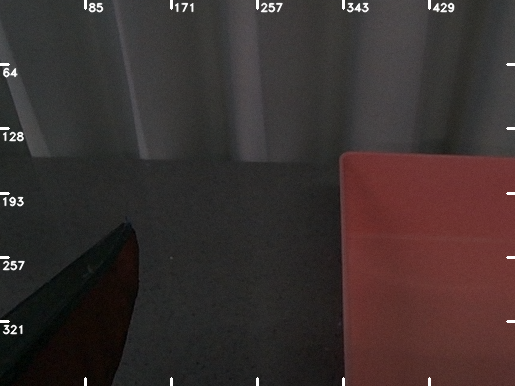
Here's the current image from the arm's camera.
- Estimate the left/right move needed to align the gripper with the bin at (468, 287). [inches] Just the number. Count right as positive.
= 6.4
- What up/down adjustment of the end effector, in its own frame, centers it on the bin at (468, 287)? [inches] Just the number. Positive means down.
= 11.6
